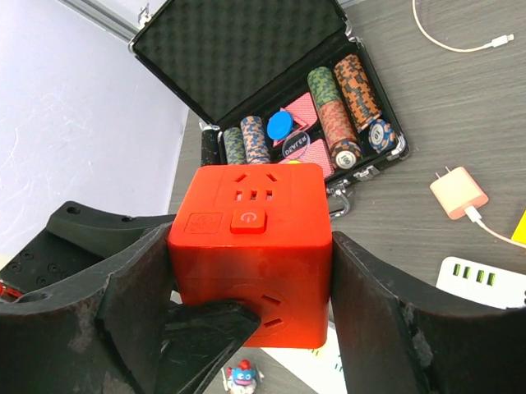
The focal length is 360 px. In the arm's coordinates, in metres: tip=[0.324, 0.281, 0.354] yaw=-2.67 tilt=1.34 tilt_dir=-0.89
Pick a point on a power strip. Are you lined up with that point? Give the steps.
Power strip: at (502, 289)
Where the gripper would land if lowered vertically: (251, 238)
Offset right in the picture ≈ 0.045 m
Offset up in the picture ≈ 0.004 m
Picture right, in the arm's axes = (cos(yaw), sin(yaw)) = (cos(-2.67), sin(-2.67)) = (-0.891, -0.454)
Picture up, in the arm's axes = (-sin(yaw), cos(yaw)) = (0.454, -0.891)
Move = offset right × picture right + offset up × picture up = 0.045 × (-0.891, -0.454) + 0.004 × (0.454, -0.891) = (-0.038, -0.024) m
Target = tip + move = (0.324, 0.281) + (-0.038, -0.024) = (0.286, 0.257) m
Distance to move = √((-0.038)² + (-0.024)²) = 0.045 m
Lined up (within 0.02 m)? 0.045 ≥ 0.02, so no
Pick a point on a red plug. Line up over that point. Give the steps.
Red plug: at (251, 231)
Where the gripper would land if lowered vertically: (251, 238)
Offset right in the picture ≈ 0.017 m
Offset up in the picture ≈ -0.004 m
Picture right, in the arm's axes = (cos(yaw), sin(yaw)) = (cos(-2.67), sin(-2.67)) = (-0.891, -0.454)
Picture up, in the arm's axes = (-sin(yaw), cos(yaw)) = (0.454, -0.891)
Move = offset right × picture right + offset up × picture up = 0.017 × (-0.891, -0.454) + (-0.004) × (0.454, -0.891) = (-0.017, -0.004) m
Target = tip + move = (0.324, 0.281) + (-0.017, -0.004) = (0.307, 0.277) m
Distance to move = √((-0.017)² + (-0.004)²) = 0.017 m
Already lined up (within 0.02 m)? 0.017 < 0.02, so yes
